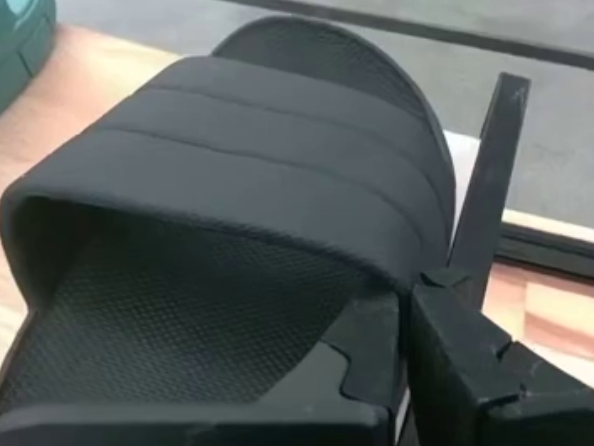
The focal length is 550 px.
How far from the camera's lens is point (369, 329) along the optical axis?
78mm

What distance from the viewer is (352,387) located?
62mm

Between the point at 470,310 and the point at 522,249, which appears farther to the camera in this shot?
the point at 522,249

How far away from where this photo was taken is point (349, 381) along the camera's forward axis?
64 millimetres

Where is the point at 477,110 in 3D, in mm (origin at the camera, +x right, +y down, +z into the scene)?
(541, -338, 1585)

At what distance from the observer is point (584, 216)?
1.35m

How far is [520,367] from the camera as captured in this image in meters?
0.07

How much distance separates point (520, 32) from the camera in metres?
1.79

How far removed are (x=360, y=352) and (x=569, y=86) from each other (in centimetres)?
183.5

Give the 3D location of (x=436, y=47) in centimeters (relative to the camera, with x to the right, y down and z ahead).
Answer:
(46.4, -58.1, 175.6)

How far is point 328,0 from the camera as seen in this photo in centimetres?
191.4

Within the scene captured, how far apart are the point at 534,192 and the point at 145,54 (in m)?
1.35

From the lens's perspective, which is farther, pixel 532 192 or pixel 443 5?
pixel 443 5

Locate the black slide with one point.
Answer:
(229,212)

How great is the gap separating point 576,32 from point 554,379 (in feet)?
6.83

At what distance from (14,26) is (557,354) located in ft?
1.04

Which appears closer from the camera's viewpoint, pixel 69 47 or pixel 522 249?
pixel 69 47

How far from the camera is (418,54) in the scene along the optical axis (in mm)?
1735
